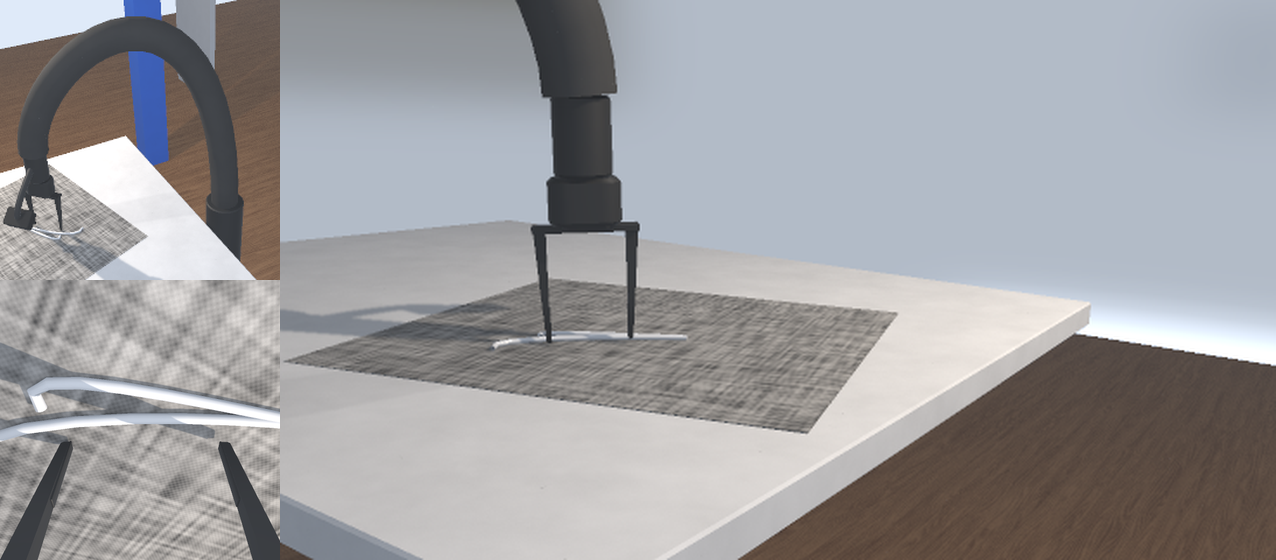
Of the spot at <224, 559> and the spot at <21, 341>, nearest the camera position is the spot at <21, 341>.
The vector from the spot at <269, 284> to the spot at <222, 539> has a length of 16 cm.
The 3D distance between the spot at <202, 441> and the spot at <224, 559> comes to 12 cm.
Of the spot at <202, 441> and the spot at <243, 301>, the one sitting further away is the spot at <202, 441>.
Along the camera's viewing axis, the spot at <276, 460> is 14 cm out.
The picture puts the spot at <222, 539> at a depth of 18 cm.
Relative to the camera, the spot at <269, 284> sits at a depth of 9 cm.
